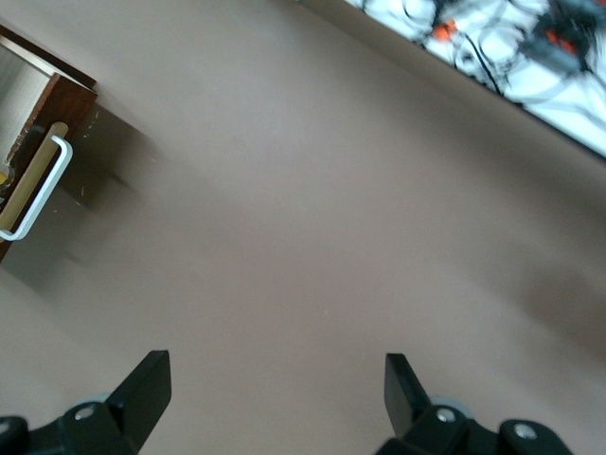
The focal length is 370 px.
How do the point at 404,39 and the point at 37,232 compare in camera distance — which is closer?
the point at 404,39

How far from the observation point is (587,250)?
57.1 centimetres

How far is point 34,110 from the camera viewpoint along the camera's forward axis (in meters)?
0.487

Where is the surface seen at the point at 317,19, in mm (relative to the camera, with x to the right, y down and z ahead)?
(21, -355, 617)

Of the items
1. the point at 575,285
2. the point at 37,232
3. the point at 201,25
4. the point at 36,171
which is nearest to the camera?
the point at 36,171

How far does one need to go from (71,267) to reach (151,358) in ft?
2.147

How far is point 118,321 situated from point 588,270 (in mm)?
799

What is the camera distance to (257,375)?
2.089ft

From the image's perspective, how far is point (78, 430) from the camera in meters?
0.098

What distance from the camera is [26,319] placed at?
68.8cm

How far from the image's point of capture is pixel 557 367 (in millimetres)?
578

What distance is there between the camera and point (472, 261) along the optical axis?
0.592 meters

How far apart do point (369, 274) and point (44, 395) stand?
0.651m

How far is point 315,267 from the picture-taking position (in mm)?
622

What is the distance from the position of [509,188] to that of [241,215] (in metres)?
0.443

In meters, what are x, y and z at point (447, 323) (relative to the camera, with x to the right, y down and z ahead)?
(0.233, 0.155, 0.598)

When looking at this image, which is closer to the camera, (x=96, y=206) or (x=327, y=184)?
(x=327, y=184)

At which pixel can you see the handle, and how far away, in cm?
(44, 196), 54.1 cm
